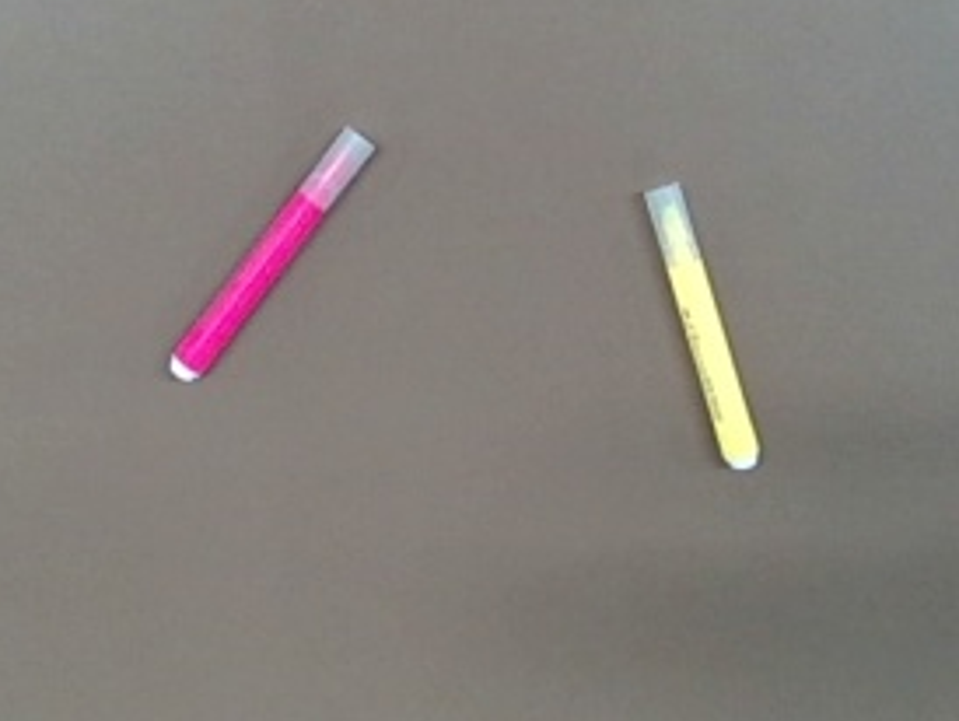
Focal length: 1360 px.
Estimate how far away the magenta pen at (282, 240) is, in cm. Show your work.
Physical size ≈ 13.4 cm
Edge pixels: (177, 377), (363, 136)
Size in the image = √((363 - 177)² + (377 - 136)²) = 304 px
Distance from the camera = focal length × physical size / size in the image = 1360 × 13.4 / 304 = 59.9 cm
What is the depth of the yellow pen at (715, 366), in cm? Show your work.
Physical size ≈ 13.2 cm
Edge pixels: (661, 186), (746, 467)
Size in the image = √((746 - 661)² + (467 - 186)²) = 294 px
Distance from the camera = focal length × physical size / size in the image = 1360 × 13.2 / 294 = 61.1 cm
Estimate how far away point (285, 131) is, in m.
0.59
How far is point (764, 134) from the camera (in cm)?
58.8
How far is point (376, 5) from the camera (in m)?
0.58
